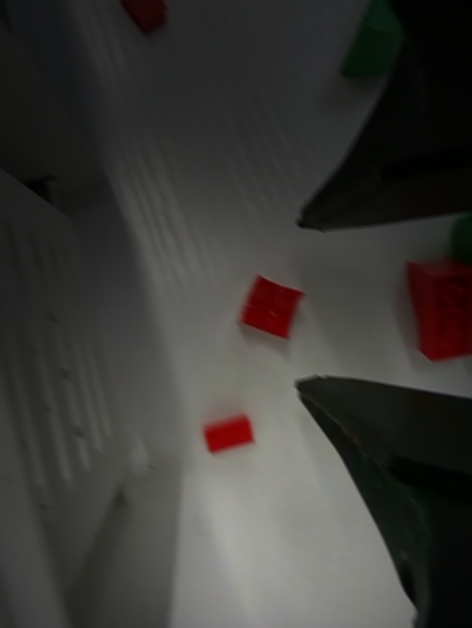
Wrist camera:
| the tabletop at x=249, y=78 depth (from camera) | 18.1 cm. |
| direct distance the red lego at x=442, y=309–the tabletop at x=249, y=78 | 10.7 cm. |
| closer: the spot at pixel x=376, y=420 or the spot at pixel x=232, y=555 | The spot at pixel x=376, y=420. |
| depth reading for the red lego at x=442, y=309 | 17.2 cm. |
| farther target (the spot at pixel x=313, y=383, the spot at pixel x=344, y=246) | The spot at pixel x=344, y=246. |
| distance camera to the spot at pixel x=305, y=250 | 18.2 cm. |
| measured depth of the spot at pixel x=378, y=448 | 9.0 cm. |
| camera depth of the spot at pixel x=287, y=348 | 18.2 cm. |
